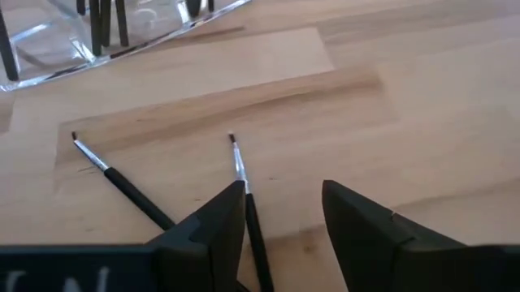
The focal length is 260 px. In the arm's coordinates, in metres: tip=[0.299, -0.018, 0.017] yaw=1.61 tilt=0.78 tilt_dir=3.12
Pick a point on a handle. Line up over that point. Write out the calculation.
Handle: at (252, 217)
Spot straight below the gripper: (279, 207)
Offset right in the image ≈ -0.013 m
Offset up in the image ≈ -0.005 m
Image right, in the arm's axes = (cos(yaw), sin(yaw)) = (cos(1.61), sin(1.61)) = (-0.039, 0.999)
Image up, in the arm's axes = (-sin(yaw), cos(yaw)) = (-0.999, -0.039)
Move = offset right × image right + offset up × image up = -0.013 × (-0.039, 0.999) + (-0.005) × (-0.999, -0.039) = (0.006, -0.013) m
Goal = tip + move = (0.299, -0.018) + (0.006, -0.013) = (0.305, -0.031) m
Distance to move = √(0.006² + (-0.013)²) = 0.014 m
Lined up already (within 0.02 m)? 0.014 < 0.02, so yes
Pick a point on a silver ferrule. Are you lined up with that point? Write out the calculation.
Silver ferrule: at (91, 155)
Spot straight below the gripper: (279, 207)
Offset right in the image ≈ -0.101 m
Offset up in the image ≈ 0.027 m
Image right, in the arm's axes = (cos(yaw), sin(yaw)) = (cos(1.61), sin(1.61)) = (-0.039, 0.999)
Image up, in the arm's axes = (-sin(yaw), cos(yaw)) = (-0.999, -0.039)
Move = offset right × image right + offset up × image up = -0.101 × (-0.039, 0.999) + 0.027 × (-0.999, -0.039) = (-0.023, -0.102) m
Goal = tip + move = (0.299, -0.018) + (-0.023, -0.102) = (0.276, -0.120) m
Distance to move = √((-0.023)² + (-0.102)²) = 0.105 m
Lined up (within 0.02 m)? 0.105 ≥ 0.02, so no
